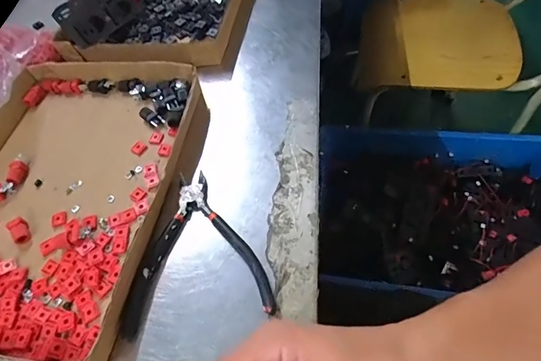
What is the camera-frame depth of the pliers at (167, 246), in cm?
35.0
